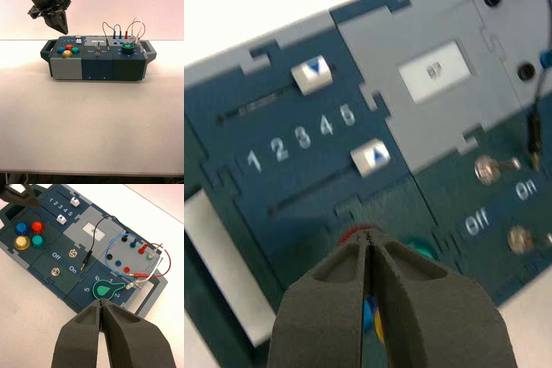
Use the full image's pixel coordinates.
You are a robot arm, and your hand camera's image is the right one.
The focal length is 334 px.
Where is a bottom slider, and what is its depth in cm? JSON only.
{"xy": [370, 157], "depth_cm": 19.6}
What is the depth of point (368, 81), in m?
0.20
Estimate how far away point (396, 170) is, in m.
0.20
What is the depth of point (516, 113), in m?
0.23
